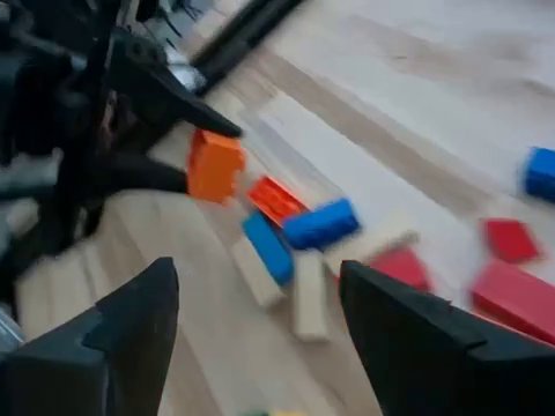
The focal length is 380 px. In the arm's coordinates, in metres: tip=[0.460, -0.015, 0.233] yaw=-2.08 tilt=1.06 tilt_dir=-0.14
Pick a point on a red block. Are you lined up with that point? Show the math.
Red block: pixel (513, 247)
Spot straight below the gripper: (420, 387)
Gap right in the picture ~ 0.087 m
Gap up in the picture ~ 0.082 m
Picture right, in the arm's axes = (cos(yaw), sin(yaw)) = (cos(-2.08), sin(-2.08)) = (-0.487, -0.873)
Picture up, in the arm's axes = (-sin(yaw), cos(yaw)) = (0.873, -0.487)
Move = gap right * picture right + gap up * picture up = 0.087 * (-0.487, -0.873) + 0.082 * (0.873, -0.487) = (0.029, -0.116) m
Goal = tip + move = (0.460, -0.015) + (0.029, -0.116) = (0.489, -0.131) m
Length of the move = sqrt(0.029**2 + (-0.116)**2) = 0.120 m
Lined up (within 0.02 m)? 0.120 >= 0.02, so no
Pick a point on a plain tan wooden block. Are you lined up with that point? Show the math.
Plain tan wooden block: pixel (264, 288)
Spot straight below the gripper: (420, 387)
Gap right in the picture ~ -0.110 m
Gap up in the picture ~ 0.093 m
Picture right, in the arm's axes = (cos(yaw), sin(yaw)) = (cos(-2.08), sin(-2.08)) = (-0.487, -0.873)
Picture up, in the arm's axes = (-sin(yaw), cos(yaw)) = (0.873, -0.487)
Move = gap right * picture right + gap up * picture up = -0.110 * (-0.487, -0.873) + 0.093 * (0.873, -0.487) = (0.135, 0.051) m
Goal = tip + move = (0.460, -0.015) + (0.135, 0.051) = (0.595, 0.036) m
Length of the move = sqrt(0.135**2 + 0.051**2) = 0.144 m
Lined up (within 0.02 m)? 0.144 >= 0.02, so no
